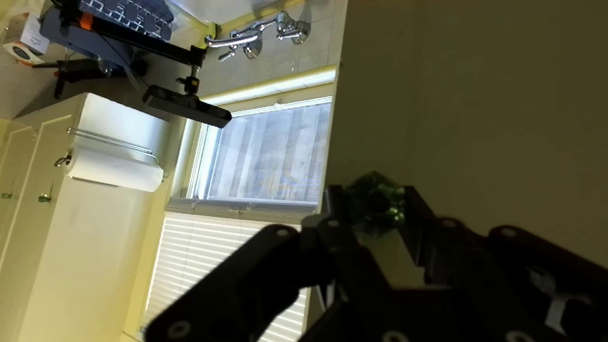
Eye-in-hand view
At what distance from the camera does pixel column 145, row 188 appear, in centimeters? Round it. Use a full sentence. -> Along the camera's viewing axis, pixel column 145, row 188 is 123 cm out.
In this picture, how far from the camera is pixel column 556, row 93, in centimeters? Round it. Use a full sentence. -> Relative to the camera, pixel column 556, row 93 sits at a depth of 23 cm.
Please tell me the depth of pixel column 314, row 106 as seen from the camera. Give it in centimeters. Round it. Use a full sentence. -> Looking through the camera, pixel column 314, row 106 is about 98 cm away.
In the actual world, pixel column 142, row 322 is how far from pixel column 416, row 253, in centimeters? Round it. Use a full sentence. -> Pixel column 142, row 322 and pixel column 416, row 253 are 120 cm apart.
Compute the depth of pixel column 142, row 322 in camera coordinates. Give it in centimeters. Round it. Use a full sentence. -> In this image, the depth of pixel column 142, row 322 is roughly 111 cm.
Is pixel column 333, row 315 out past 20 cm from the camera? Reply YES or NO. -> NO
